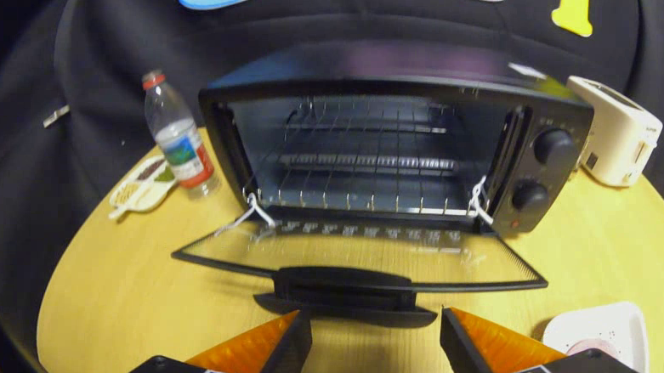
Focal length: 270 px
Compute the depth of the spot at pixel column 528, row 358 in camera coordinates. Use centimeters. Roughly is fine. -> 7
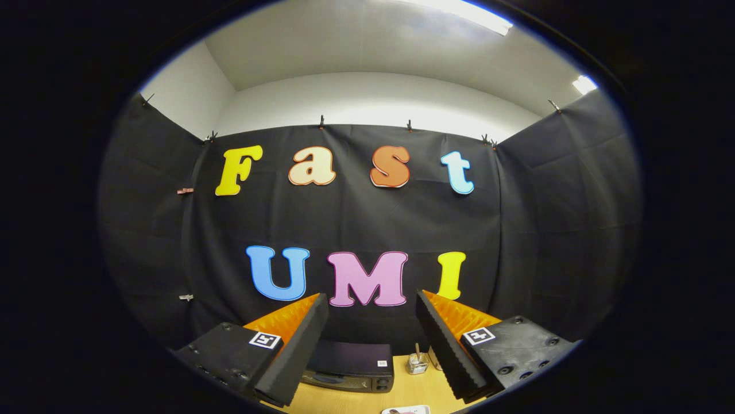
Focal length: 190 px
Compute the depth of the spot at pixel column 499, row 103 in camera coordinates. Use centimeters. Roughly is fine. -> 144
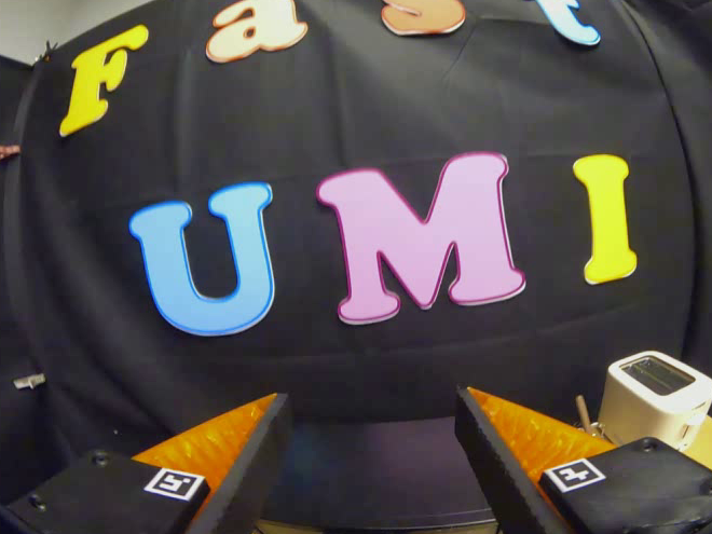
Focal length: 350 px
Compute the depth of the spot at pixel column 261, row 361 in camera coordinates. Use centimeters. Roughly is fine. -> 66
